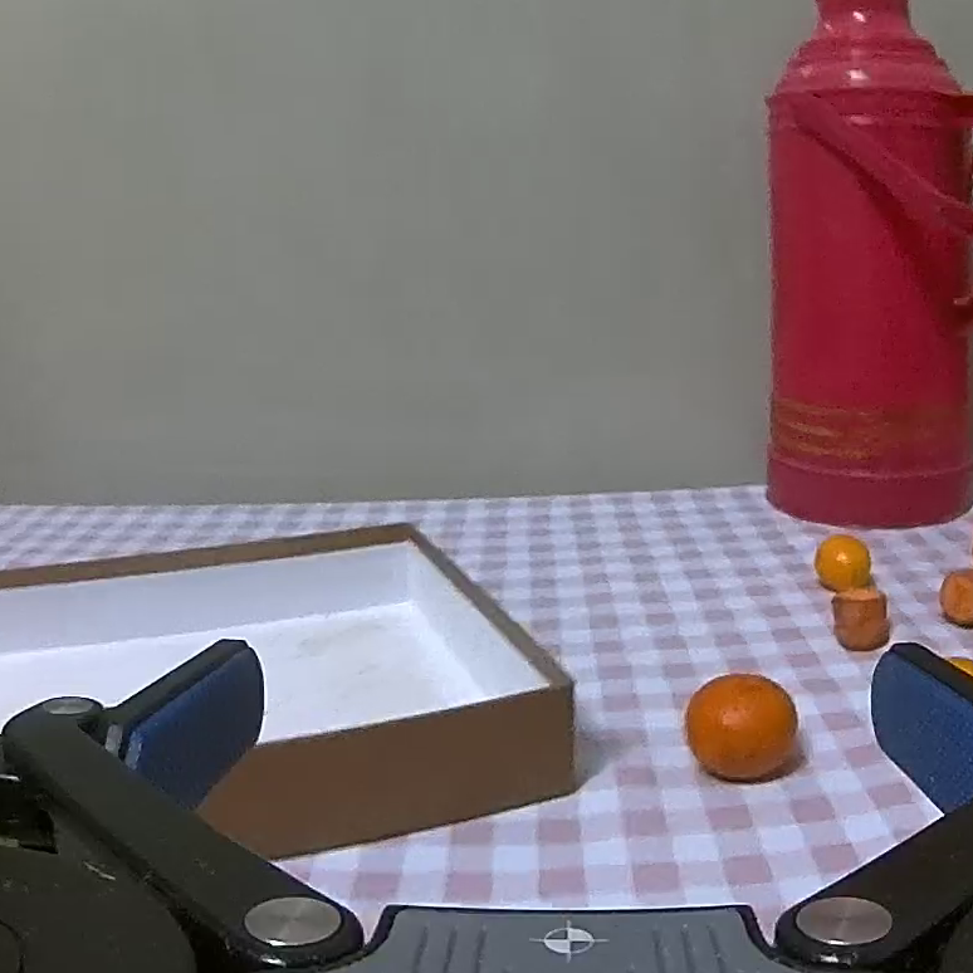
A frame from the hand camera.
Suppose the photo is turned upside down. Does the red flask at (880, 301) end up nearer the top than the orange at (741, 720)? No
In pixel coordinates with the origin at the top-left and y increasing downward, which has the smaller y value: the orange at (741, 720) or the red flask at (880, 301)? The red flask
